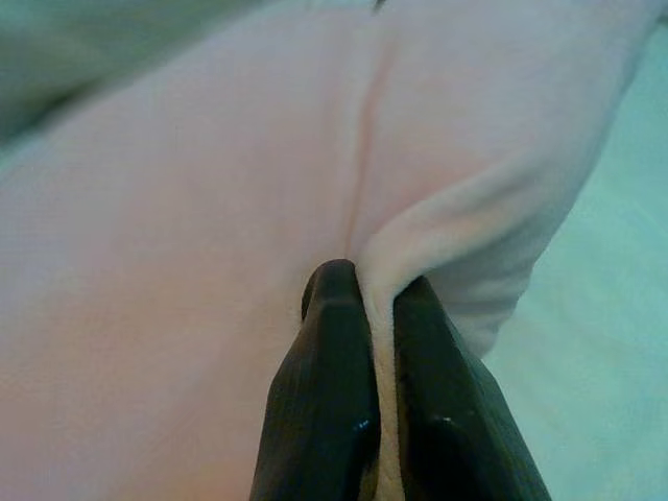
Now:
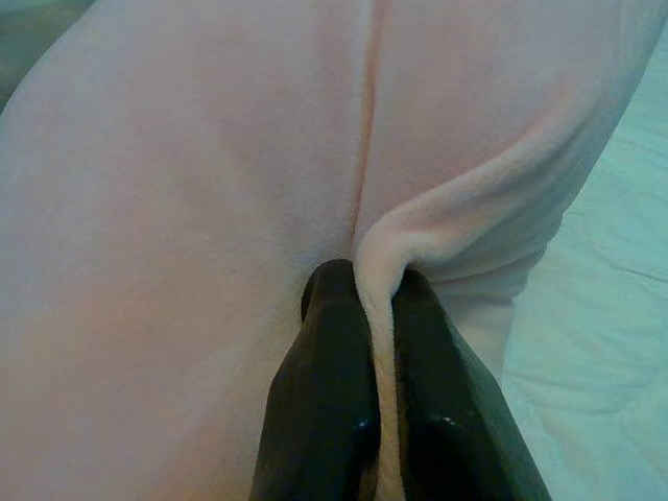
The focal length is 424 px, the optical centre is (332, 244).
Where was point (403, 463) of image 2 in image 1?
on the gripper
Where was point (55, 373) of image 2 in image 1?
out of view
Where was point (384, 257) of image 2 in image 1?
moved
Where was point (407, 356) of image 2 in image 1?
on the gripper
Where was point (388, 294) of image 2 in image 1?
moved
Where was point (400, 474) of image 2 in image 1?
on the gripper
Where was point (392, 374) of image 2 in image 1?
on the gripper
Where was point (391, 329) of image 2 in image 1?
on the gripper
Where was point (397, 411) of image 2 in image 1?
on the gripper
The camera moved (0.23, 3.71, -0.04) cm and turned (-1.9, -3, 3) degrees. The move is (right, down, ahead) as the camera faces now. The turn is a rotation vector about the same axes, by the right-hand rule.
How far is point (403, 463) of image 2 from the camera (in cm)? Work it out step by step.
Match in image 1: it moves with the camera, so can't triangulate
Depth by eye ~ 6.1 cm
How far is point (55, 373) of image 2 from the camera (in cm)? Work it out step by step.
Match in image 1: out of view, so can't triangulate
Depth by eye ~ 9.2 cm
